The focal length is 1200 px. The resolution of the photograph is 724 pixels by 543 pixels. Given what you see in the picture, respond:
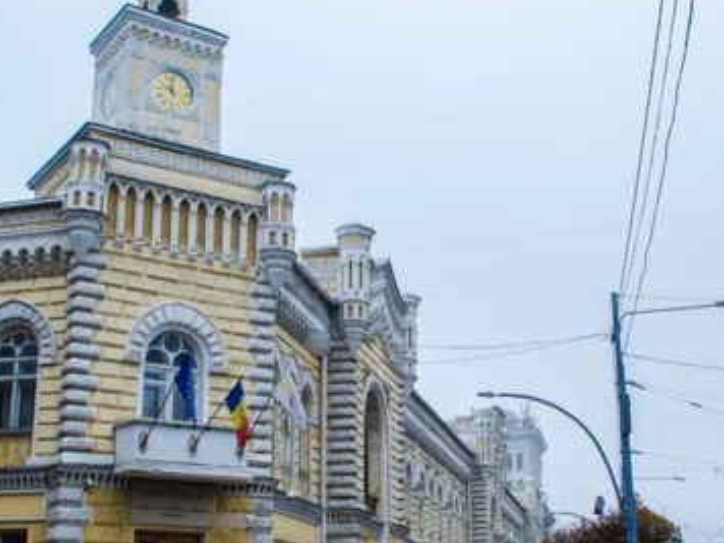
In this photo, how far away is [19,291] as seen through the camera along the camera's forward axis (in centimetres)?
2666

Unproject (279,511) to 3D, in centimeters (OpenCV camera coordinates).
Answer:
(-193, 564, 2833)

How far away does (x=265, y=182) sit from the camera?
28.6m

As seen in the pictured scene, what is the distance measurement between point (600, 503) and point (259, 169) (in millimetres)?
13068

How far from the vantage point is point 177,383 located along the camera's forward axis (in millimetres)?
25461

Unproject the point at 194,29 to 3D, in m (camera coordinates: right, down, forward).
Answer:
(-4.26, -6.16, 30.99)

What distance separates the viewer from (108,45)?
1232 inches

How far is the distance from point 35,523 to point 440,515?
29647 mm

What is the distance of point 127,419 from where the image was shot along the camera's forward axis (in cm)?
2554

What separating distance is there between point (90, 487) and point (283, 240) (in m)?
7.09

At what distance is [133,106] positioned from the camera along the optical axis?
29762 millimetres

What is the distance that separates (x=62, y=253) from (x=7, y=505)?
17.7ft

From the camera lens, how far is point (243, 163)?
28.4m

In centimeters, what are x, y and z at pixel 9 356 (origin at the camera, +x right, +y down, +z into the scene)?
(-769, 187, 2669)

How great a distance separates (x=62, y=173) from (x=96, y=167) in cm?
202

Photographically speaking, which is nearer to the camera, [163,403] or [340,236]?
[163,403]

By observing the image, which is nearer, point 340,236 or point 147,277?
point 147,277

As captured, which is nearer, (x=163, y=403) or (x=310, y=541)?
(x=163, y=403)

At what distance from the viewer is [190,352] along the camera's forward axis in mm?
27140

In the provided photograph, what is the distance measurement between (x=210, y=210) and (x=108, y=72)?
19.1 ft

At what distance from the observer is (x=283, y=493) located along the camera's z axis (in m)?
28.5
